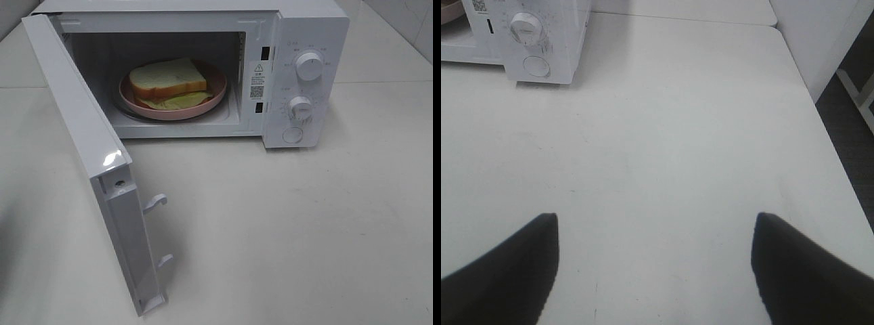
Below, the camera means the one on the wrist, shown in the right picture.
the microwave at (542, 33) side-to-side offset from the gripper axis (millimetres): 140 left
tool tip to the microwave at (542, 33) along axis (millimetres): 368
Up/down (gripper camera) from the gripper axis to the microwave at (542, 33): up
